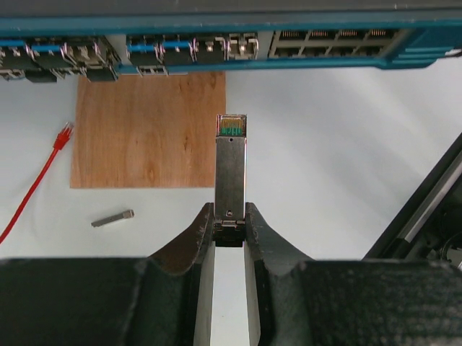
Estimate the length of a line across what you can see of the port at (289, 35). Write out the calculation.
Physical size ≈ 1.3 cm
Endpoints: (279, 35), (305, 35)
Size in the image = 305 - 279 = 26 px
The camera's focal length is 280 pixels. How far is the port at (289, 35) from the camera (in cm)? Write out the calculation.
Depth = focal length · physical size / size in the image = 280 · 1.3 / 26 = 14.0 cm
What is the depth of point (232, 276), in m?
0.40
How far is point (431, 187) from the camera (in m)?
0.44
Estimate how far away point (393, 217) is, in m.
0.43
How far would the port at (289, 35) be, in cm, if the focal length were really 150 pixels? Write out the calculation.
Depth = focal length · physical size / size in the image = 150 · 1.3 / 26 = 7.5 cm
